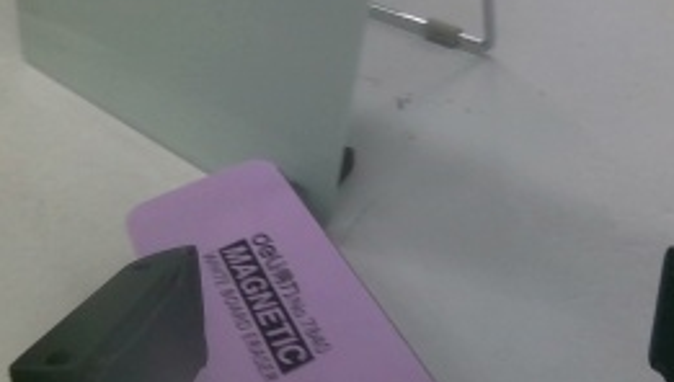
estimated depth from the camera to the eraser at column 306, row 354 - 133 mm
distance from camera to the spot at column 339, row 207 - 209 mm
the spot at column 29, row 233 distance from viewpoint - 213 mm
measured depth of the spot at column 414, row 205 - 207 mm
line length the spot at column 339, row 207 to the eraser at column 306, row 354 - 83 mm
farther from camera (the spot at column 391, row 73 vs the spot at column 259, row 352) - the spot at column 391, row 73
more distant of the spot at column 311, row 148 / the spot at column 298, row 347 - the spot at column 311, row 148
